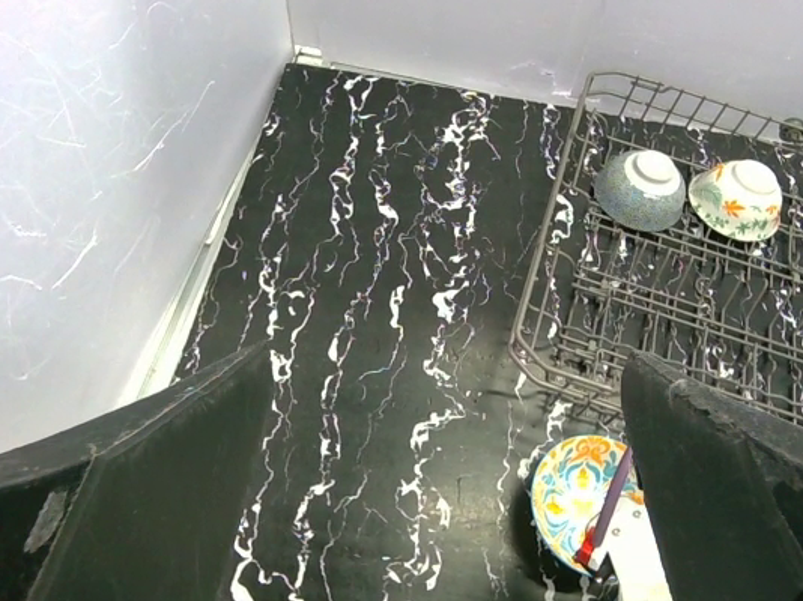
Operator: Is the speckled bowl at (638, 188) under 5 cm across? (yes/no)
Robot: No.
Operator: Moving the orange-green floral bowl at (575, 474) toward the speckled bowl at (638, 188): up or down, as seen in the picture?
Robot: Up.
